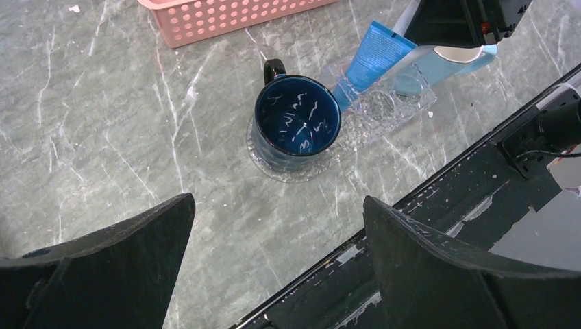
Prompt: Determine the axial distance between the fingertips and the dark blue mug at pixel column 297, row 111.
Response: 19.9 centimeters.

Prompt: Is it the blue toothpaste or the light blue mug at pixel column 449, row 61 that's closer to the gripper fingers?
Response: The blue toothpaste.

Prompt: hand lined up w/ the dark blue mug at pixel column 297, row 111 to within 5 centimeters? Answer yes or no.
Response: No.

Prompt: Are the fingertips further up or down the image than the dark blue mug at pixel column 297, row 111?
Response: Down.

